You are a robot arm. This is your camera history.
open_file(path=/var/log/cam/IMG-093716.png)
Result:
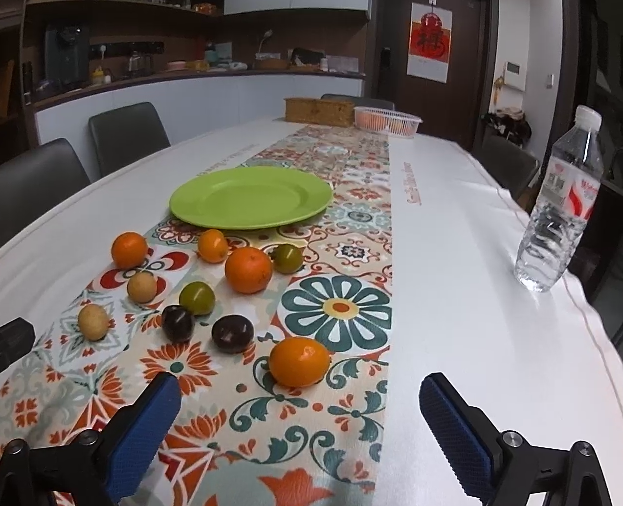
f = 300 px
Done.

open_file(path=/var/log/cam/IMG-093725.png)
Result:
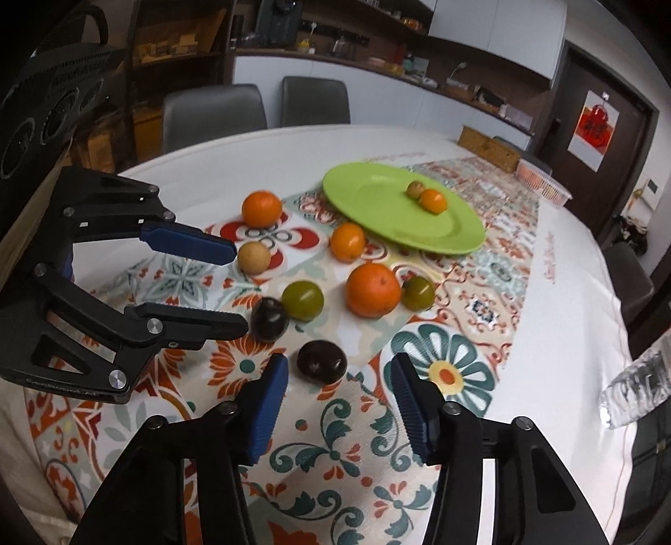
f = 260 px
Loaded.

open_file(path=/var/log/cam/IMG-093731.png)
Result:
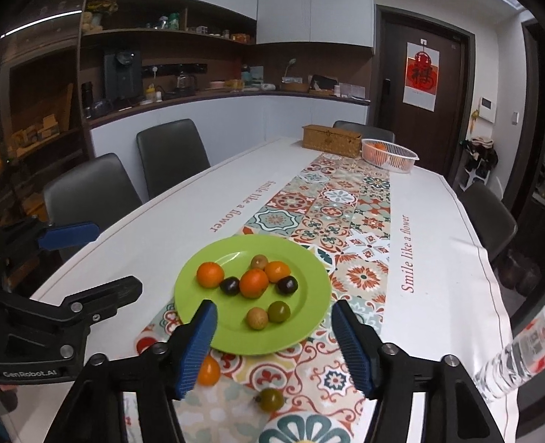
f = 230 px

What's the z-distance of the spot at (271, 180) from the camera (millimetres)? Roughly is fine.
651 millimetres.

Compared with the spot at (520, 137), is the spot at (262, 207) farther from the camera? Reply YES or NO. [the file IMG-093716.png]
NO

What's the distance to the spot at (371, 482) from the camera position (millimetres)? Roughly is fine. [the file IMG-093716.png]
Around 124 millimetres.

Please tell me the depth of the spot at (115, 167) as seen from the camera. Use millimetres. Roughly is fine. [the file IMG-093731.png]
The depth is 722 millimetres.

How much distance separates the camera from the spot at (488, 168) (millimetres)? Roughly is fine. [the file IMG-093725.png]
About 692 millimetres from the camera.

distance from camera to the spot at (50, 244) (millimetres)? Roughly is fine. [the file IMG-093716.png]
Estimated at 307 millimetres.

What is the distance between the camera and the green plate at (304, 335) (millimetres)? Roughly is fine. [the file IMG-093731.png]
Approximately 232 millimetres.

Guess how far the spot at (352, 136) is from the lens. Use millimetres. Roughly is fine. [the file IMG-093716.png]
It's roughly 893 millimetres from the lens.

